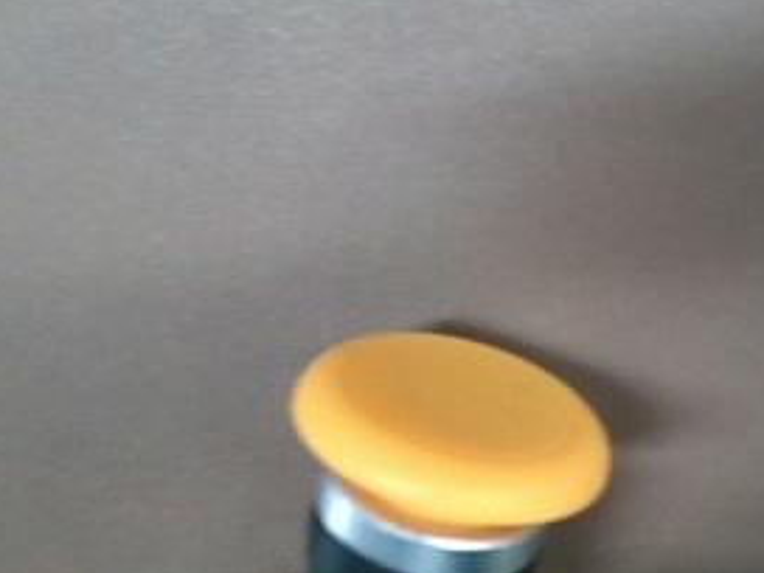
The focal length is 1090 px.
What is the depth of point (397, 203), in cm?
15.4
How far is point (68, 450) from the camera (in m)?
0.179
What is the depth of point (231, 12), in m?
0.154
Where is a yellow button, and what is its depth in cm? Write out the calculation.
Pixel: (448, 431)
Endpoints: (294, 417), (607, 445)
Apparent size = √((607 − 294)² + (445 − 417)²) = 314 px
Real size ≈ 3.8 cm
Depth = focal length × real size ÷ apparent size = 1090 × 3.8 ÷ 314 = 13.2 cm
